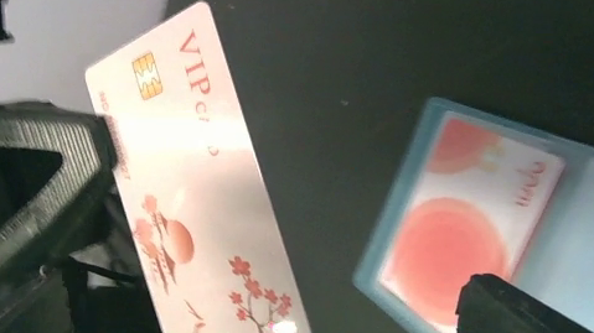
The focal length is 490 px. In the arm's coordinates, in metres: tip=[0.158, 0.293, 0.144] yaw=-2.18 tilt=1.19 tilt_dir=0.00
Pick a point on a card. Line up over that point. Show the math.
Card: pixel (187, 172)
Going straight down, the gripper lands at: (580, 321)
Error right in the image ≈ -0.028 m
Error up in the image ≈ 0.034 m
Image right, in the arm's axes = (cos(yaw), sin(yaw)) = (cos(-2.18), sin(-2.18)) = (-0.572, -0.820)
Image up, in the arm's axes = (-sin(yaw), cos(yaw)) = (0.820, -0.572)
Move = error right × image right + error up × image up = -0.028 × (-0.572, -0.820) + 0.034 × (0.820, -0.572) = (0.044, 0.004) m
New position = tip + move = (0.158, 0.293) + (0.044, 0.004) = (0.202, 0.297) m
Length of the move = √(0.044² + 0.004²) = 0.044 m
Lined up before the move (within 0.02 m)? 0.044 ≥ 0.02, so no
